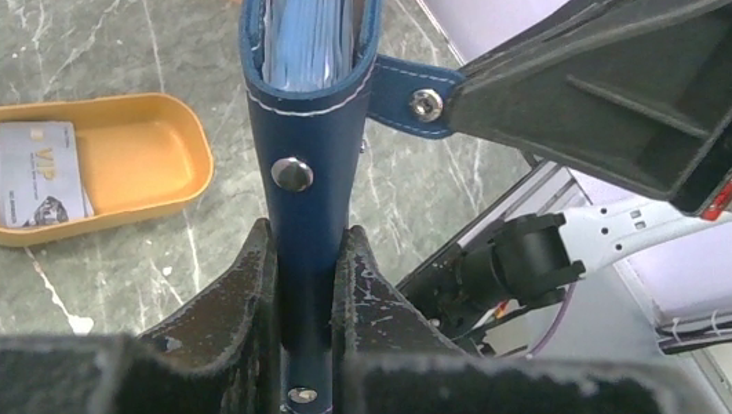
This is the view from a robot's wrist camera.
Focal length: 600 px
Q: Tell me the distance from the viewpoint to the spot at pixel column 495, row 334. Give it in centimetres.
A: Roughly 68.3 cm.
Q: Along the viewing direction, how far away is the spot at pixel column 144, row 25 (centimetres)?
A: Roughly 56.9 cm.
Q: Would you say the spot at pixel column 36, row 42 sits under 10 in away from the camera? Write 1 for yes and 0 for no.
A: 0
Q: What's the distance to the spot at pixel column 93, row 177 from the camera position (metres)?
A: Roughly 0.488 m.
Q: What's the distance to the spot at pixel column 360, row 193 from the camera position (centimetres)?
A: Roughly 65.0 cm.
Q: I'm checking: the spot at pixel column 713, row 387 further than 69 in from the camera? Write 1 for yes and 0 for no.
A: 0
